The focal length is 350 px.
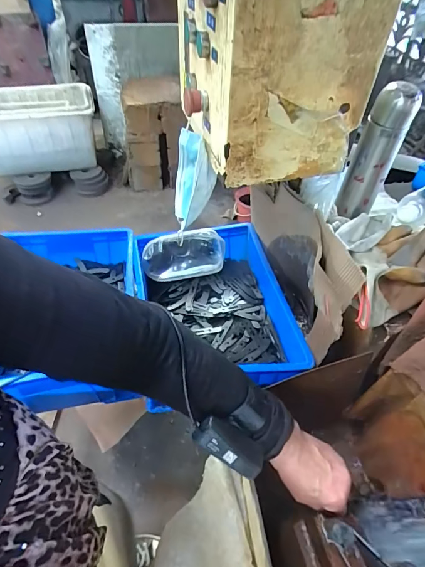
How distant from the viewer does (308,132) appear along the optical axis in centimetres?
48.3

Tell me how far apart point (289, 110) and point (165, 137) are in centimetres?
167.1

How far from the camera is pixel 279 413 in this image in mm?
402

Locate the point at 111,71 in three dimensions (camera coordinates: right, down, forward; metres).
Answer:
(-0.588, -1.236, 2.061)

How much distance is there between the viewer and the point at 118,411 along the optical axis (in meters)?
1.136

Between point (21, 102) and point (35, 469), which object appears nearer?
point (35, 469)

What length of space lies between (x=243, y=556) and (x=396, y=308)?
1.290 feet

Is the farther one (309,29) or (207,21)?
(207,21)

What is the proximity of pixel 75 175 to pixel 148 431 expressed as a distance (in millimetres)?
1598

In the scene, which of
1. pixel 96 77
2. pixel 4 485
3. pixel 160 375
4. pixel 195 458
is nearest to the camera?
pixel 4 485

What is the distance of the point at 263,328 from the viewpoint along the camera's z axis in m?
0.754

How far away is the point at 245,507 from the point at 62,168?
2.097 m

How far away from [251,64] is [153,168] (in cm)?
181.7

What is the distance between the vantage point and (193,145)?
1.888 ft

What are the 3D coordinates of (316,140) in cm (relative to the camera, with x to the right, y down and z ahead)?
(14.6, -20.1, 49.6)

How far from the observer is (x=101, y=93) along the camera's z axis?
2.190 m

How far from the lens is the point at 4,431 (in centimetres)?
22.8

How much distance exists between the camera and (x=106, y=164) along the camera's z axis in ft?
7.226

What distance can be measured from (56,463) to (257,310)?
58.9cm

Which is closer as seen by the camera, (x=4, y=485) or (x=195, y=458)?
(x=4, y=485)

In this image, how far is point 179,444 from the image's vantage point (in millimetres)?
1256

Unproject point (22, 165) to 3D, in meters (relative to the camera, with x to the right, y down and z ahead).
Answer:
(-1.099, -0.681, 2.044)

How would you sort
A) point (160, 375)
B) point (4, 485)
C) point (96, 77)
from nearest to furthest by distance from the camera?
point (4, 485) → point (160, 375) → point (96, 77)
